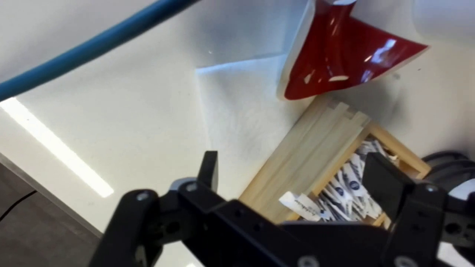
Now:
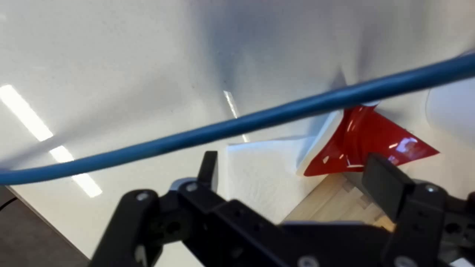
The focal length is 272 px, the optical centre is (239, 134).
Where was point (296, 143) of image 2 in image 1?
[272, 61]
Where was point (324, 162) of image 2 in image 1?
[306, 82]
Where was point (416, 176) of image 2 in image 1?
[411, 97]
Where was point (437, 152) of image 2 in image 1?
[424, 46]
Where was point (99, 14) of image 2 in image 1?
out of view
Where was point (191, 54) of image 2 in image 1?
out of view
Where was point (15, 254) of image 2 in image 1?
[33, 255]
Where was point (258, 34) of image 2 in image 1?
out of view
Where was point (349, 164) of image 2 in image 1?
[331, 78]
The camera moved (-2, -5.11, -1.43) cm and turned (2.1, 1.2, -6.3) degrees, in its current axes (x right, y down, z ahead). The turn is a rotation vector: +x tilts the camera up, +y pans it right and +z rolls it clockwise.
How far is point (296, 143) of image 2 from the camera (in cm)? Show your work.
Match in image 1: (272, 61)
Lens distortion: small
With the camera's turn undone = (272, 61) rotated by (-2.1, -1.2, 6.3) degrees = (273, 75)
Disparity in y = 75 - 143 = -68 px
Pixels from centre = 75 - 134 = -59 px
Depth = (focal length * move down - pixels from centre * move ahead) / disparity = (272 * (-5.11) - (-59) * (-1.43)) / (-68) = (-1389.92 - 84.37) / (-68) = -1474.29 / (-68) = 21.7 cm
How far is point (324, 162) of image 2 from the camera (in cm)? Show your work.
Match in image 1: (306, 82)
Lens distortion: small
With the camera's turn undone = (306, 82) rotated by (-2.1, -1.2, 6.3) degrees = (304, 100)
Disparity in y = 100 - 162 = -62 px
Pixels from centre = 100 - 134 = -34 px
Depth = (focal length * move down - pixels from centre * move ahead) / disparity = (272 * (-5.11) - (-34) * (-1.43)) / (-62) = (-1389.92 - 48.62) / (-62) = -1438.54 / (-62) = 23.2 cm
